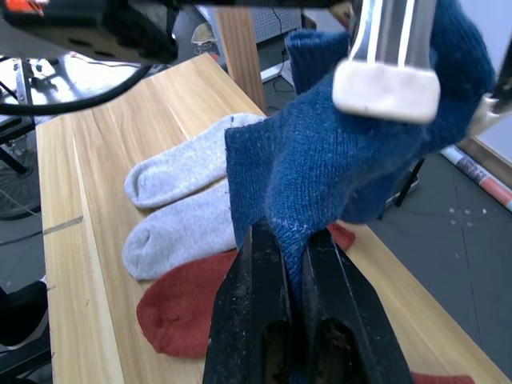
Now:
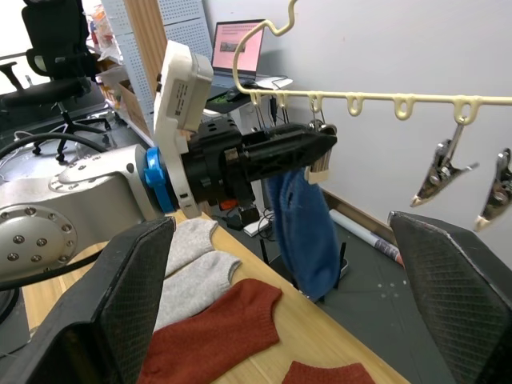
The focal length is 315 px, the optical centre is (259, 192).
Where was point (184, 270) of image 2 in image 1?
[222, 184]
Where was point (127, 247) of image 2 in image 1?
on the gripper
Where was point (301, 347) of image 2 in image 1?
hidden
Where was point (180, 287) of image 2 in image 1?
[214, 208]
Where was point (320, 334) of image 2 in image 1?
[400, 310]
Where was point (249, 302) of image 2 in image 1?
hidden
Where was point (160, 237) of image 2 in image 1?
on the gripper
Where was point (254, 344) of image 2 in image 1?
hidden
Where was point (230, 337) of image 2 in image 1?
hidden
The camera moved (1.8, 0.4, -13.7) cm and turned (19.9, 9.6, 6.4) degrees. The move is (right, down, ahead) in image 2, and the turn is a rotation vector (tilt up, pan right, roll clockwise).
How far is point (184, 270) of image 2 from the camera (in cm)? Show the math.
In image 1: (222, 184)
Lens distortion: small
Without the rotation = (222, 184) rotated by (-19.9, -9.6, -6.4) degrees = (168, 307)
Disparity in y = 307 - 270 = 37 px
Pixels from centre = 307 - 192 = 115 px
Depth = (focal length · move down - pixels from centre · move ahead) / disparity = (315 · 0.4 - 115 · (-13.7)) / 37 = (126 - (-1575.5)) / 37 = 1701.5 / 37 = 46.0 cm
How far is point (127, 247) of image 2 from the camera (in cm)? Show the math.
In image 1: it moves with the camera, so can't triangulate
Depth ≈ 7.5 cm
